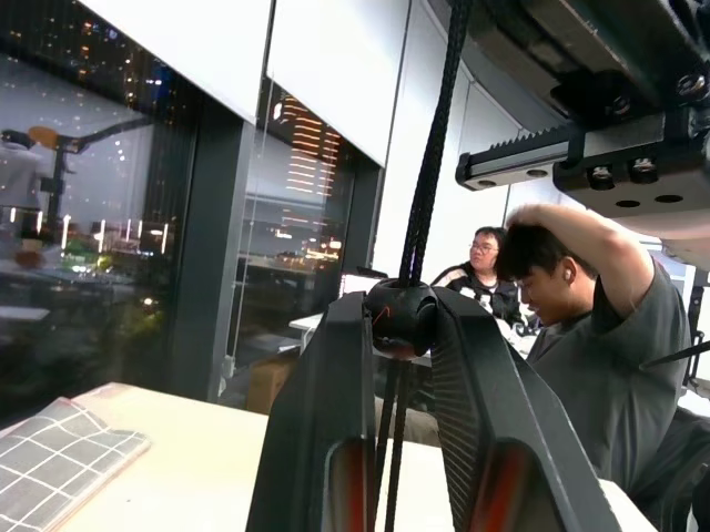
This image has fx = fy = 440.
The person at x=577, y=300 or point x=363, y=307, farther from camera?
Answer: The person at x=577, y=300 is further away.
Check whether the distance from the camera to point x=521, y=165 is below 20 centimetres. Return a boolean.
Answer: true
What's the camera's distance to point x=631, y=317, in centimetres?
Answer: Close to 76.1 centimetres.
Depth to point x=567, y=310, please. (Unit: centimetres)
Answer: That's 90.9 centimetres.
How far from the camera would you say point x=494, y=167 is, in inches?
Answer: The depth is 5.4 inches.
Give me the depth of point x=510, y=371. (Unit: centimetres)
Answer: Estimated at 6.9 centimetres.
